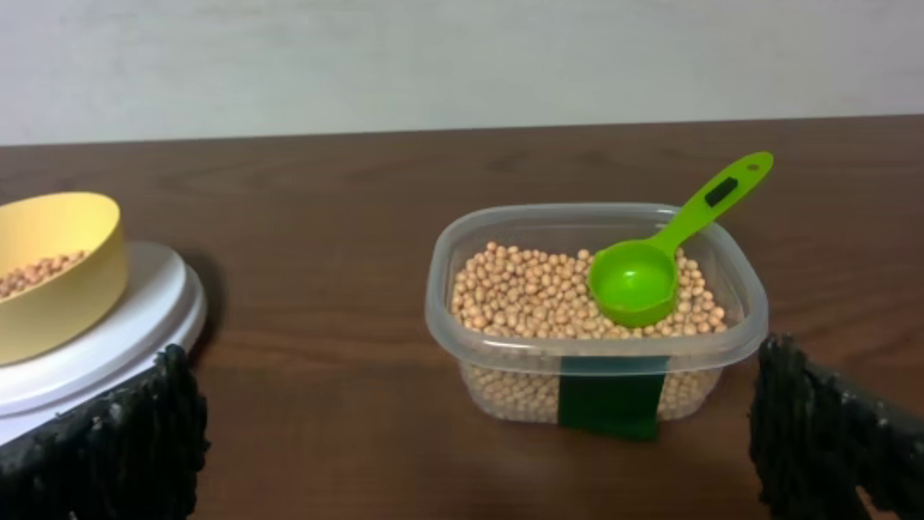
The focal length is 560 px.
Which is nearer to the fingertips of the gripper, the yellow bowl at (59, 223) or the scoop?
scoop
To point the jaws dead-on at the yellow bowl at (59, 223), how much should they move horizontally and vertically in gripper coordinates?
left 26.2 cm, down 8.3 cm
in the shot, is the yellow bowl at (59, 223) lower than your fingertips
no
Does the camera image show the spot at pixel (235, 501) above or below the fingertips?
below
